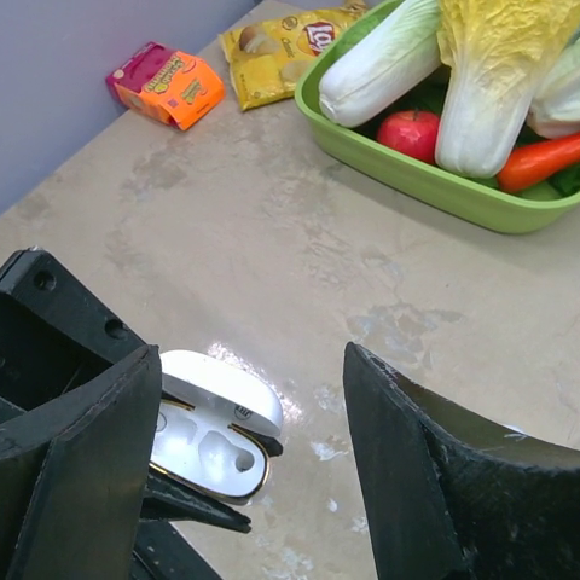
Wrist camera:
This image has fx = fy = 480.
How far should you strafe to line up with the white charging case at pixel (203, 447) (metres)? 0.016 meters to the left
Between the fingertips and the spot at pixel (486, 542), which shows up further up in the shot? the fingertips
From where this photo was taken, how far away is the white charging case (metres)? 0.164 meters
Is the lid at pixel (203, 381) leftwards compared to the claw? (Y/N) Y
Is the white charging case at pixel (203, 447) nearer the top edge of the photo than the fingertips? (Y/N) N
